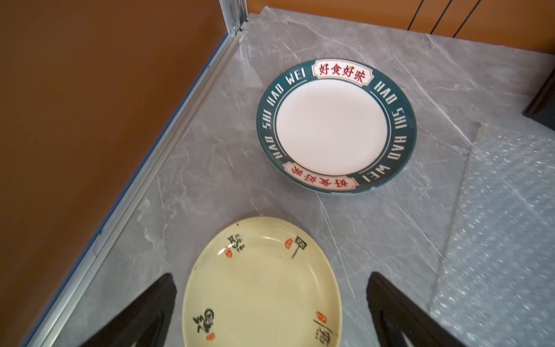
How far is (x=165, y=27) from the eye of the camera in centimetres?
28.1

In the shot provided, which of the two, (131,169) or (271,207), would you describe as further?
(131,169)

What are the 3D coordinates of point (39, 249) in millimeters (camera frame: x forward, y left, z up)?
(205, 257, -76)

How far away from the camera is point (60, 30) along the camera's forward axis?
6.94 inches

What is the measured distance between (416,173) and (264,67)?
0.268 metres

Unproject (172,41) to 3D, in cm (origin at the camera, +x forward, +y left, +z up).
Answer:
(29.7, 16.2, 19.0)

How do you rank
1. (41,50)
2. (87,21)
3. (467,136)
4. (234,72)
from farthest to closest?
(234,72)
(467,136)
(87,21)
(41,50)

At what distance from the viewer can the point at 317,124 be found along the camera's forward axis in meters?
0.272

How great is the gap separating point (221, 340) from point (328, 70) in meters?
0.338

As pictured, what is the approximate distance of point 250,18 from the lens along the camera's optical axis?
0.412 metres

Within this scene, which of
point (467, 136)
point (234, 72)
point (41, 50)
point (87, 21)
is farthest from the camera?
point (234, 72)

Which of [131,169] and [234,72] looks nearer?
[131,169]

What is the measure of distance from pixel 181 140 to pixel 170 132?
0.035 meters

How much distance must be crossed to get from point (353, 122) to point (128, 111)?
29.9 cm

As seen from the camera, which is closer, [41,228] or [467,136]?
[41,228]

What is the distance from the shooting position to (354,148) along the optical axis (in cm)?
25.7

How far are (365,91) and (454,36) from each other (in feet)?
0.716

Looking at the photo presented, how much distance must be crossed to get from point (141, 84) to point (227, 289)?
268mm

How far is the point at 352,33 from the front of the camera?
0.350 meters

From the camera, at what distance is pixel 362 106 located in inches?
11.04

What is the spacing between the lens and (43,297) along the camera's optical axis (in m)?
0.216

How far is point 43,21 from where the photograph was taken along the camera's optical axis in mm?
165

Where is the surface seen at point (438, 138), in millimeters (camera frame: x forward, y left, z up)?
(264, -210, 44)
